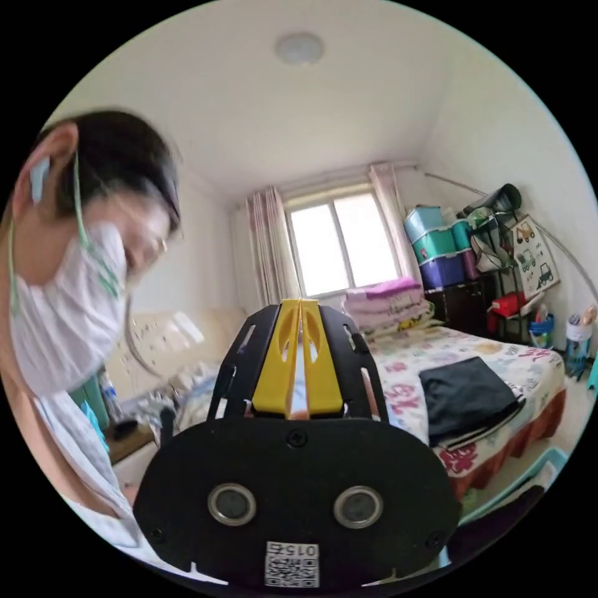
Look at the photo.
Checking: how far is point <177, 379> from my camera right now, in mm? 900mm
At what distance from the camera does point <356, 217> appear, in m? 2.542m
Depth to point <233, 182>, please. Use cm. 225.3cm
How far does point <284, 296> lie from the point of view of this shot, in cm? 237.2cm
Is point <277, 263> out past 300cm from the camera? No
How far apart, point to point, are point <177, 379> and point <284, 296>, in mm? 1682mm
